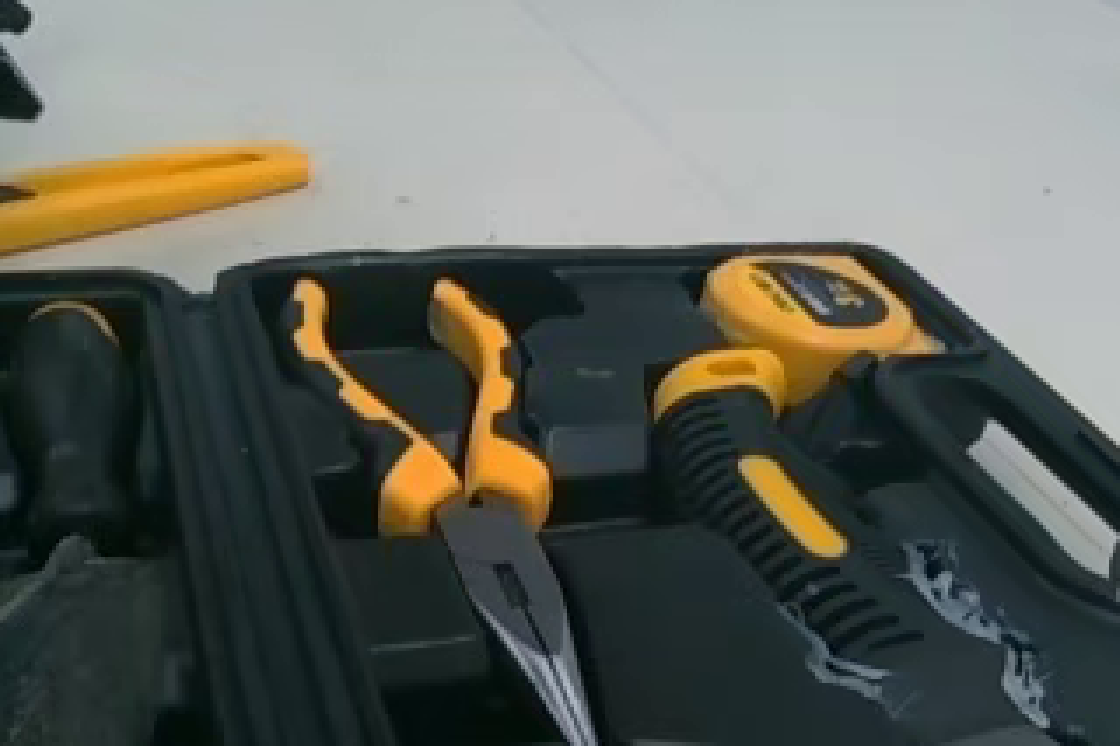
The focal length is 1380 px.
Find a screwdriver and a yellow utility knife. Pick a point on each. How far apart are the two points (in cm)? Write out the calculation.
Screwdriver: pixel (75, 425), depth ≈ 27.0 cm
Yellow utility knife: pixel (26, 208), depth ≈ 38.5 cm
Offset in the image plane ≈ 8.2 cm
Depth offset = 38.5 − 27.0 = 11.5 cm
Distance = √(offset in the image plane² + depth offset²) = √(8.2² + 11.5²) = 14.1 cm
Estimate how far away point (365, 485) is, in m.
0.271
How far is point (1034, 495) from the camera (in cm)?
29.5
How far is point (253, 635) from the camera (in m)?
0.221
